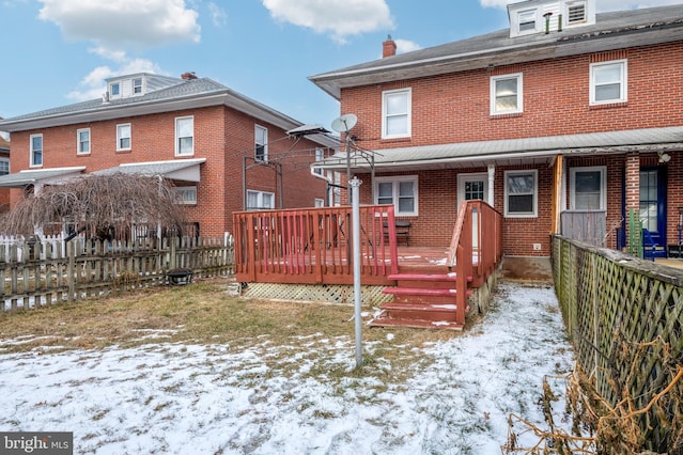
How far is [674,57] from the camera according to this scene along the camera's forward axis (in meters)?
10.0

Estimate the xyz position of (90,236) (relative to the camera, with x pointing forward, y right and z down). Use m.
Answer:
(10.13, -6.30, 0.23)

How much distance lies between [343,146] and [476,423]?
11813mm

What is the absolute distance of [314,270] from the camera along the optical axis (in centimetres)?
738

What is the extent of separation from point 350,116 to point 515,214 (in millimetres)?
5532

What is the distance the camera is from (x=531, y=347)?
15.4ft

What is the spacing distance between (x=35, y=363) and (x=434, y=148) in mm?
10230

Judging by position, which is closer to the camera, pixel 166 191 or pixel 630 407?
pixel 630 407

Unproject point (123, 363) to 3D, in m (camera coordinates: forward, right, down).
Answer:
(4.23, -2.28, 1.43)

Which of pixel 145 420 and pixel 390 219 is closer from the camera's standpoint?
pixel 145 420

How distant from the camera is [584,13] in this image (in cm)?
1209

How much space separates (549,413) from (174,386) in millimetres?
3098

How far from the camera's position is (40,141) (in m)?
19.1

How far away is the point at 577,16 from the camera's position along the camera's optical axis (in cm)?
1220

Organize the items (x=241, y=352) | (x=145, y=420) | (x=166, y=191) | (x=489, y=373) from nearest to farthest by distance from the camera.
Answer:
(x=145, y=420) < (x=489, y=373) < (x=241, y=352) < (x=166, y=191)

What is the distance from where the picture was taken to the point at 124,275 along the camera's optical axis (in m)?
8.85

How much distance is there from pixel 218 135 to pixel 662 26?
1369 cm

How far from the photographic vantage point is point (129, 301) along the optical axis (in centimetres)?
785

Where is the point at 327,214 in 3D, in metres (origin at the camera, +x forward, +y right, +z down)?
(7.16, -0.25, -0.24)

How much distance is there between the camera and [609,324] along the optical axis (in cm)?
260

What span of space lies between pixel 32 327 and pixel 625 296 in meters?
7.12

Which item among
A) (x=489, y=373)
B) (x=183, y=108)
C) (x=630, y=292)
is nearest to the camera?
(x=630, y=292)
